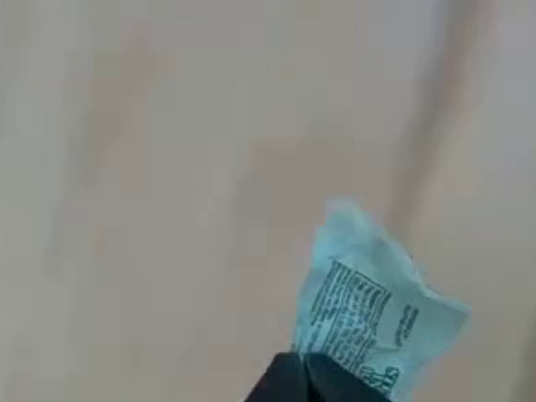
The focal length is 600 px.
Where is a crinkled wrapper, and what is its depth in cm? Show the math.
Pixel: (379, 322)
Edges: (309, 270), (451, 343)
Apparent size = √((451 − 309)² + (343 − 270)²) = 160 px
Actual size ≈ 3.1 cm
Distance from the camera = focal length × actual size / apparent size = 600 × 3.1 / 160 = 11.6 cm
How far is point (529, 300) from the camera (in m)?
0.161
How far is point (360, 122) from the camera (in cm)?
17.5
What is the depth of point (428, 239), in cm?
16.9
